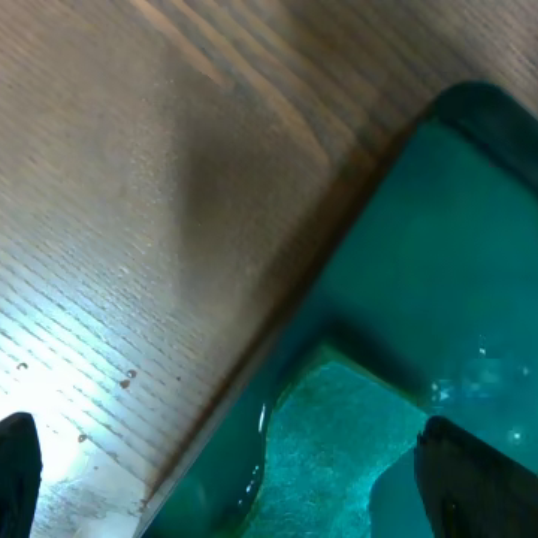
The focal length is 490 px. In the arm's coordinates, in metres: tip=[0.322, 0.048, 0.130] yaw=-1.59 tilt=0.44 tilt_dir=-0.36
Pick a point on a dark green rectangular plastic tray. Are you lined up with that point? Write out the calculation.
Dark green rectangular plastic tray: pixel (502, 296)
Spot straight below the gripper: (182, 325)
Offset right in the image ≈ 0.167 m
Offset up in the image ≈ 0.013 m
Image right, in the arm's axes = (cos(yaw), sin(yaw)) = (cos(-1.59), sin(-1.59)) = (-0.019, -1.000)
Image up, in the arm's axes = (-sin(yaw), cos(yaw)) = (1.000, -0.019)
Move = offset right × image right + offset up × image up = 0.167 × (-0.019, -1.000) + 0.013 × (1.000, -0.019) = (0.010, -0.167) m
New position = tip + move = (0.322, 0.048) + (0.010, -0.167) = (0.332, -0.119) m
Distance to move = √(0.010² + (-0.167)²) = 0.167 m
Lined up (within 0.02 m)? 0.167 ≥ 0.02, so no
